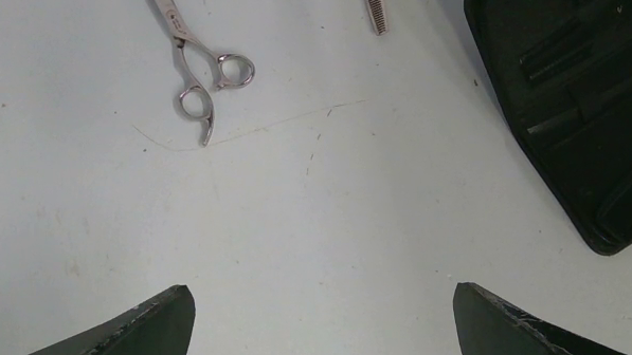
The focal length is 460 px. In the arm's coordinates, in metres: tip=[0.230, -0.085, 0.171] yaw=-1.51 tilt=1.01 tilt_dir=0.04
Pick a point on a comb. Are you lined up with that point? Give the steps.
Comb: pixel (375, 14)
Spot straight below the gripper: (318, 299)
Error right in the picture ≈ 0.044 m
Error up in the picture ≈ 0.210 m
Picture right, in the arm's axes = (cos(yaw), sin(yaw)) = (cos(-1.51), sin(-1.51)) = (0.061, -0.998)
Picture up, in the arm's axes = (-sin(yaw), cos(yaw)) = (0.998, 0.061)
Move = error right × picture right + error up × picture up = 0.044 × (0.061, -0.998) + 0.210 × (0.998, 0.061) = (0.212, -0.031) m
Goal = tip + move = (0.230, -0.085) + (0.212, -0.031) = (0.442, -0.116) m
Length of the move = √(0.212² + (-0.031)²) = 0.214 m
Lined up (within 0.02 m)? 0.214 ≥ 0.02, so no
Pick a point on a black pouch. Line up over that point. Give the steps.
Black pouch: pixel (628, 62)
Spot straight below the gripper: (318, 299)
Error right in the picture ≈ 0.229 m
Error up in the picture ≈ 0.170 m
Picture right, in the arm's axes = (cos(yaw), sin(yaw)) = (cos(-1.51), sin(-1.51)) = (0.061, -0.998)
Picture up, in the arm's axes = (-sin(yaw), cos(yaw)) = (0.998, 0.061)
Move = error right × picture right + error up × picture up = 0.229 × (0.061, -0.998) + 0.170 × (0.998, 0.061) = (0.184, -0.218) m
Goal = tip + move = (0.230, -0.085) + (0.184, -0.218) = (0.414, -0.303) m
Length of the move = √(0.184² + (-0.218)²) = 0.285 m
Lined up already (within 0.02 m)? 0.285 ≥ 0.02, so no
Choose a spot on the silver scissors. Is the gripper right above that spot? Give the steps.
Silver scissors: pixel (182, 36)
Spot straight below the gripper: (318, 299)
Error right in the picture ≈ -0.097 m
Error up in the picture ≈ 0.188 m
Picture right, in the arm's axes = (cos(yaw), sin(yaw)) = (cos(-1.51), sin(-1.51)) = (0.061, -0.998)
Picture up, in the arm's axes = (-sin(yaw), cos(yaw)) = (0.998, 0.061)
Move = error right × picture right + error up × picture up = -0.097 × (0.061, -0.998) + 0.188 × (0.998, 0.061) = (0.182, 0.108) m
Goal = tip + move = (0.230, -0.085) + (0.182, 0.108) = (0.412, 0.023) m
Length of the move = √(0.182² + 0.108²) = 0.212 m
Lined up (within 0.02 m)? 0.212 ≥ 0.02, so no
